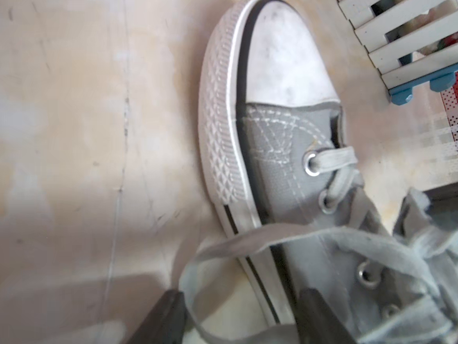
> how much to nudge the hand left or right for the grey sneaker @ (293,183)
right: 21 millimetres
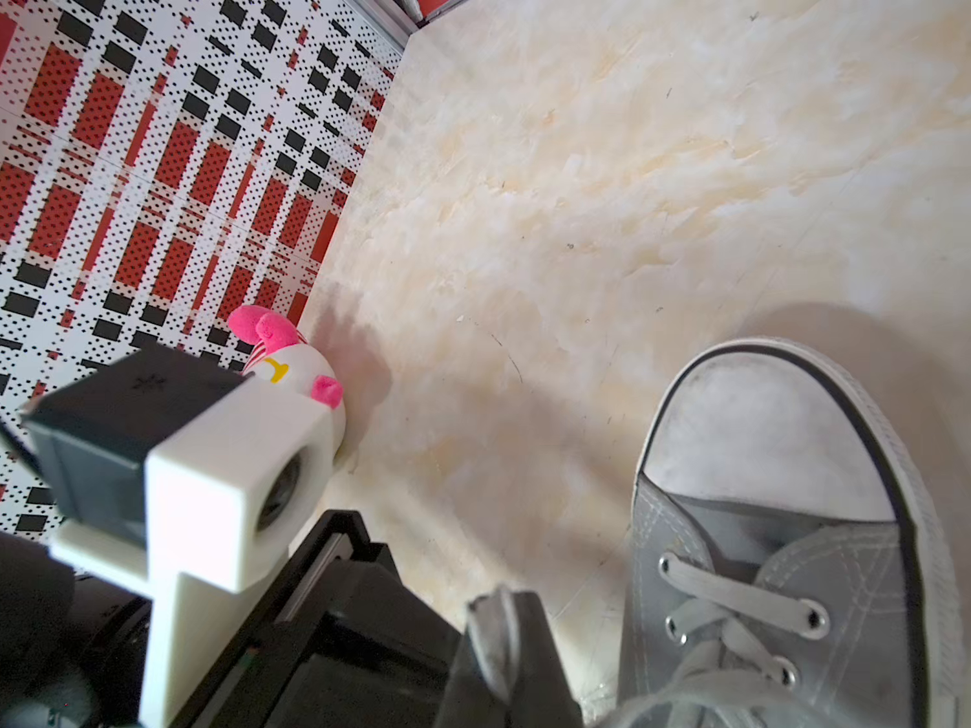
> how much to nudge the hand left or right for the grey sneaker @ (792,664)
right: 77 millimetres
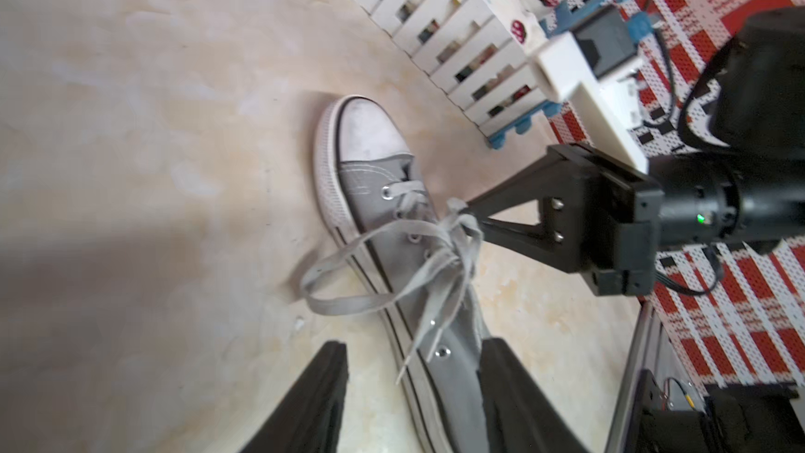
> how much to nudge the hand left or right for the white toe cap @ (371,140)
left: 27 millimetres
